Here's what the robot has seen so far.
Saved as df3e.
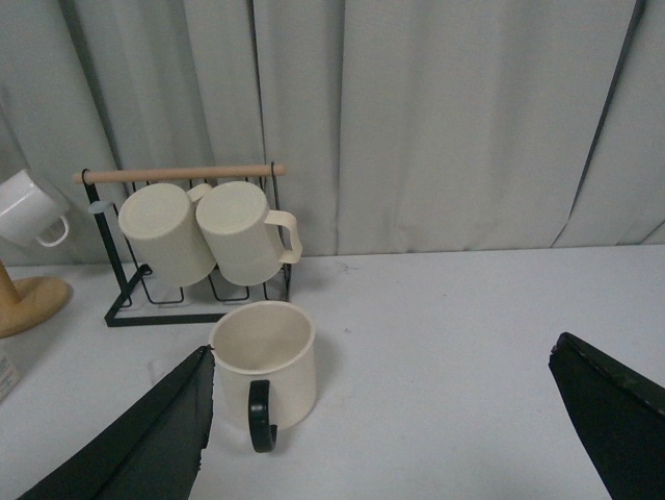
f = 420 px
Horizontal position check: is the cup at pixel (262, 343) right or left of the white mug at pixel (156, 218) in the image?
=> right
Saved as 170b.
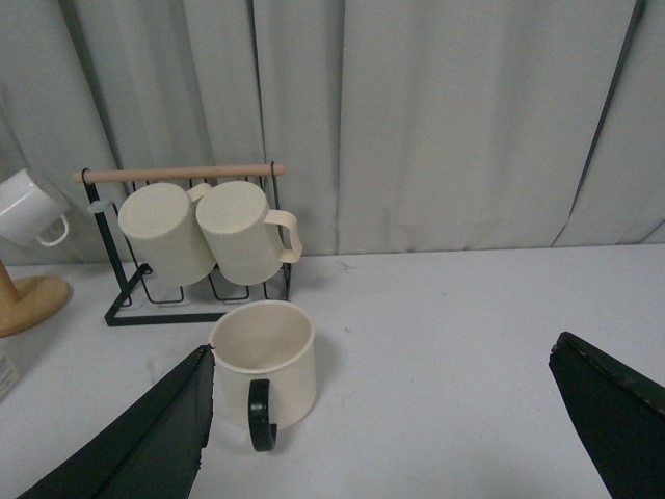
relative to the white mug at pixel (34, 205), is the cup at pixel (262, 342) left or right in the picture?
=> right
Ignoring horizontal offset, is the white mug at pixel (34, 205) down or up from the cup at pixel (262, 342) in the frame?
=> up
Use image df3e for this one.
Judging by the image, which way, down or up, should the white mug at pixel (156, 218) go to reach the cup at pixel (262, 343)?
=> down
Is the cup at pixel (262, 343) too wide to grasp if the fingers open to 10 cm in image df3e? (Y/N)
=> N
